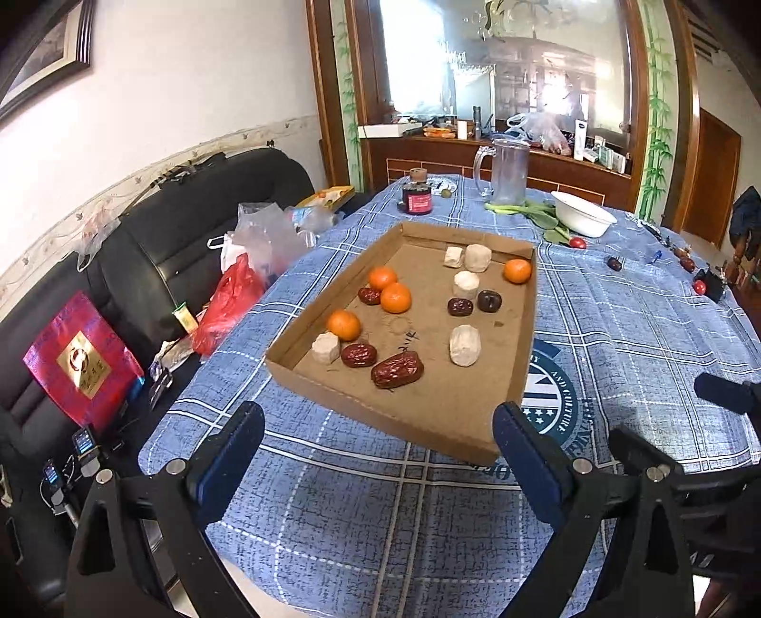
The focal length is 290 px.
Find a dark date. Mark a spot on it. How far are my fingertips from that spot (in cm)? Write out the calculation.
Where the fingertips would meet: at (378, 396), depth: about 13.1 cm
Dark date: at (400, 370), depth: about 23.6 cm
Forward = object depth - fingertip depth = 23.6 - 13.1 = 10.5 cm
Right of the fingertips: about 1.7 cm
Down from the fingertips: about 0.6 cm
Total distance = sqrt(forward^2 + right^2 + down^2) = sqrt(10.5^2 + 1.7^2 + 0.6^2) = 10.7 cm
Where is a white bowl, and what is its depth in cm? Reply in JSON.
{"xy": [580, 215], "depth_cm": 42.2}
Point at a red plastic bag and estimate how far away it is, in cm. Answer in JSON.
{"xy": [239, 290], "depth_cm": 68.1}
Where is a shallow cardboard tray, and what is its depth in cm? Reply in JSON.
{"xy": [445, 410], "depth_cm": 22.4}
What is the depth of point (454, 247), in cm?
37.3
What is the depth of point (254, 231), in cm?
73.6
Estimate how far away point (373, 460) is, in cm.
19.8
